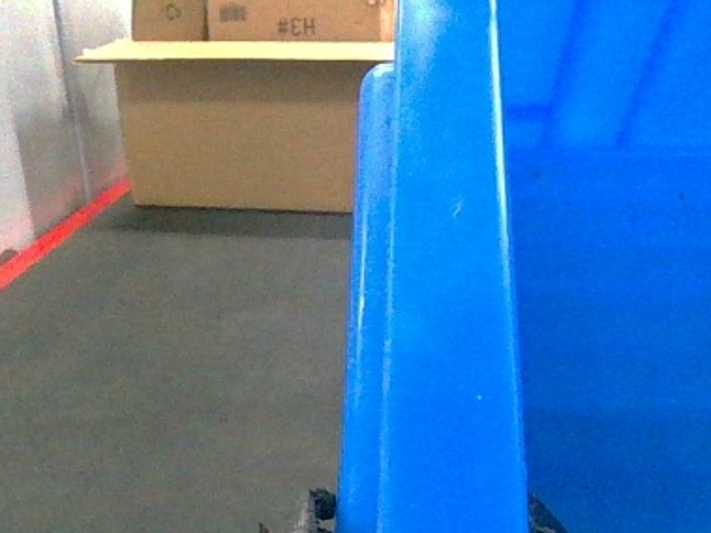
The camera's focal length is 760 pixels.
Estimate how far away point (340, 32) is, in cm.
106.9
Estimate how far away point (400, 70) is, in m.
0.106
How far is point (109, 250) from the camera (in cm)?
103.1
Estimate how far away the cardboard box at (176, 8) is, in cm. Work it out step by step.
Physical size ~ 11.2 cm
Endpoints: (132, 7), (205, 10)
Apparent size = sqrt((205 - 132)**2 + (10 - 7)**2) = 73 px
Depth = focal length * physical size / apparent size = 760 * 11.2 / 73 = 116.6 cm
